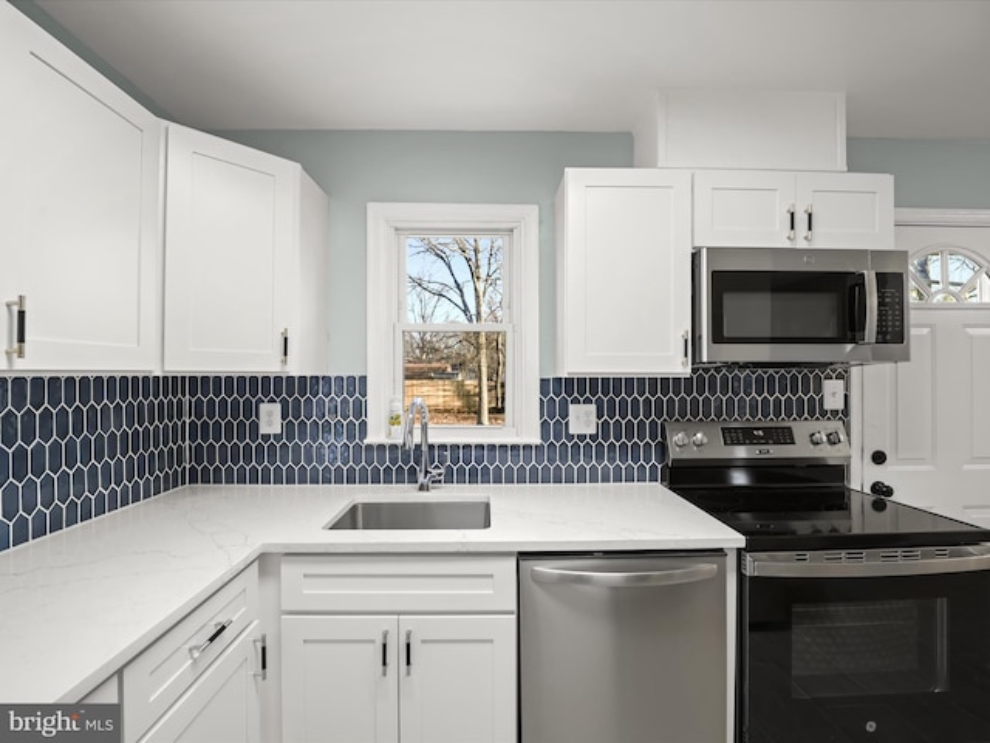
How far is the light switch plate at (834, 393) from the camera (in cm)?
246.5
